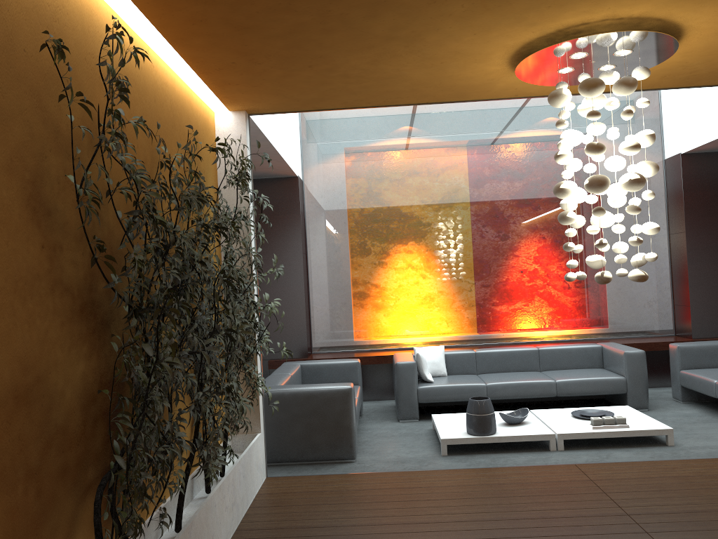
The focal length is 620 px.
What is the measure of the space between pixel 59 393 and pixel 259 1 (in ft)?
6.79

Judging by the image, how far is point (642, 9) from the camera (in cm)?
347

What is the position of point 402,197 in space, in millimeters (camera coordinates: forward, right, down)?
(8649, 600, -1000)

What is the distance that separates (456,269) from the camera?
28.2 feet

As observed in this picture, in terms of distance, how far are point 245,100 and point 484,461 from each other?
353 centimetres

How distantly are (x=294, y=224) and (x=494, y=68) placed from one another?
171 inches

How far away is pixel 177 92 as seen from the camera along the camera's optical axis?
4.11m

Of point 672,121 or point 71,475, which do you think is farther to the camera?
point 672,121

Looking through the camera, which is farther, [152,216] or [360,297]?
[360,297]

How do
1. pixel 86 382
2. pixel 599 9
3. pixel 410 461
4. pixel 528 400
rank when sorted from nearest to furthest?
pixel 86 382 < pixel 599 9 < pixel 410 461 < pixel 528 400

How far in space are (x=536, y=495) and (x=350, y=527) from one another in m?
1.36

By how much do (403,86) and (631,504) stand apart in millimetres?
3296

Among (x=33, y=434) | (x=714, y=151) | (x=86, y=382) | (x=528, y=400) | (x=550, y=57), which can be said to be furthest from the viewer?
(x=714, y=151)

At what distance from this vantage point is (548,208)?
8.57 meters

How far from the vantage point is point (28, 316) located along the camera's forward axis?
2235mm

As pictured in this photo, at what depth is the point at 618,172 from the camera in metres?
8.55

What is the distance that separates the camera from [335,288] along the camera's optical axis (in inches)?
341

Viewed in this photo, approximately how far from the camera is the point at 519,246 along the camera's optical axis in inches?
338

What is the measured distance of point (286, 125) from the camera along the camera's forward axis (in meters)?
7.40

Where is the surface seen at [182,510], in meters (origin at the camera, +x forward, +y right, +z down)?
(3.37, -0.96, 1.30)

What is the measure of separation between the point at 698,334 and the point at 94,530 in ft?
25.4

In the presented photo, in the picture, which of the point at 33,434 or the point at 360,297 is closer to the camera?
the point at 33,434

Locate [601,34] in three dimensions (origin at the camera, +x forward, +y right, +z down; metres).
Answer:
(3.61, 1.41, -1.37)
